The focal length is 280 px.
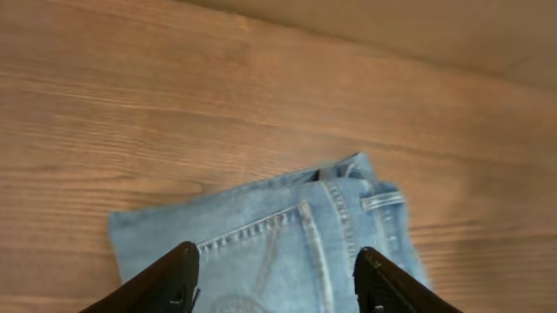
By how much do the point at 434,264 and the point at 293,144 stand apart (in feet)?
0.759

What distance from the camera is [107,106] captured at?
32.5 cm

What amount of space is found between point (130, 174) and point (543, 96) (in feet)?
2.175

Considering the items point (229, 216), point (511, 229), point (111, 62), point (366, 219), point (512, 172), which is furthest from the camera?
point (512, 172)

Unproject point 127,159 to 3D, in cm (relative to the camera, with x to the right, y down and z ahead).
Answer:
(-16.9, 0.2, 31.2)

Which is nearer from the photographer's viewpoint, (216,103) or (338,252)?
(338,252)

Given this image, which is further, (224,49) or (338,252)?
(224,49)

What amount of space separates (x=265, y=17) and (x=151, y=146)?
0.795 feet

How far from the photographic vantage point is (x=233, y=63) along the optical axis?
37.9 cm

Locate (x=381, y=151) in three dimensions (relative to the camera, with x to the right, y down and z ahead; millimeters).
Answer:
(139, -8, 385)

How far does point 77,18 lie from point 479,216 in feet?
1.935

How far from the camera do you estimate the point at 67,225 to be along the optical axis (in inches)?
11.02

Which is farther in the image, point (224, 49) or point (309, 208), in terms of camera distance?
point (224, 49)

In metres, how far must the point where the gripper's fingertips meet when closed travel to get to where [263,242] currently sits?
0.165

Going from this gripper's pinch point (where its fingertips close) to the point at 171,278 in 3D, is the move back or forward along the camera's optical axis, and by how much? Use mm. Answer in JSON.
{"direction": "back", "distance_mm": 23}

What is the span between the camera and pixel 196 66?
1.199 ft

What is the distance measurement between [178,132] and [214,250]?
0.511ft

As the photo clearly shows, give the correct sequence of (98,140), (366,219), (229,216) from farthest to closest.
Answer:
(98,140) > (366,219) > (229,216)

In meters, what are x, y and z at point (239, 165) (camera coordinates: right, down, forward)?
(-0.047, 0.010, 0.337)

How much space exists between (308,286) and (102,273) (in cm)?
20.0

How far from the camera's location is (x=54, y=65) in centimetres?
32.7

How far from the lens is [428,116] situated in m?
0.421

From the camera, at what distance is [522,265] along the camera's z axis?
1.236 ft

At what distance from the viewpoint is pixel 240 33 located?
396 mm

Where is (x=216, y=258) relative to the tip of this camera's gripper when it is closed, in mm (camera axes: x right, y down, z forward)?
(-53, 53, 146)

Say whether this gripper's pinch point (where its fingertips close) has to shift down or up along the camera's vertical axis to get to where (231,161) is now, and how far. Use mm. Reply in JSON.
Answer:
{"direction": "up", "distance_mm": 29}

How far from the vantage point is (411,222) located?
0.362 m
